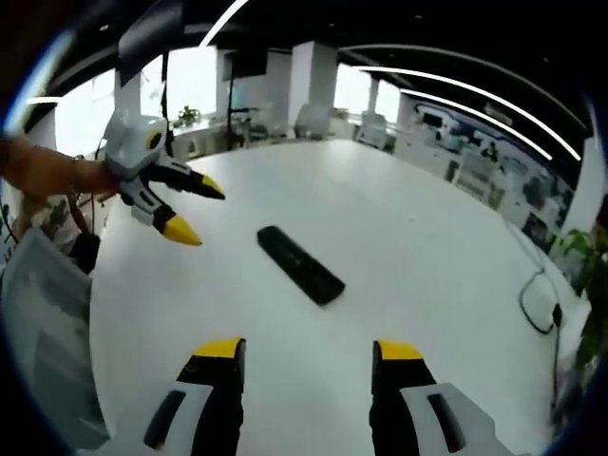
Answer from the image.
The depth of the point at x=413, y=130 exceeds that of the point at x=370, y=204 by one hundred sixty-eight centimetres.
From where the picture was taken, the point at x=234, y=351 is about nine centimetres away.
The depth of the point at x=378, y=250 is thirty centimetres.
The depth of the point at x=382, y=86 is three hundred twenty-six centimetres.
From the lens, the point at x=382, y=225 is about thirty-five centimetres away.
